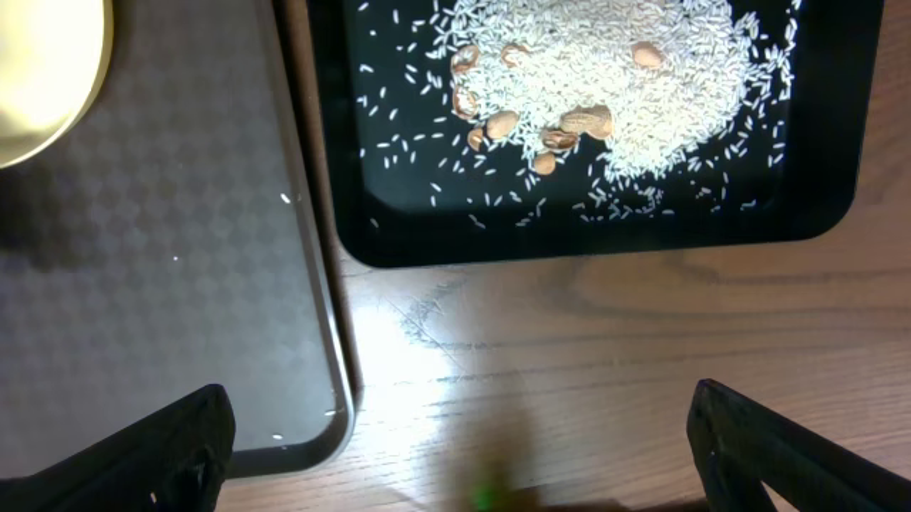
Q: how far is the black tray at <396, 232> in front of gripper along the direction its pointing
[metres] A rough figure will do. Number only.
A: 0.19
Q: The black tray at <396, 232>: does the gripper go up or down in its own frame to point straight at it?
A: down
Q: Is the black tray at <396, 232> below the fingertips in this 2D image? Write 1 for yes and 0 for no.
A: 0
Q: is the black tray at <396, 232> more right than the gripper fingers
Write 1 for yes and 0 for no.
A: 0
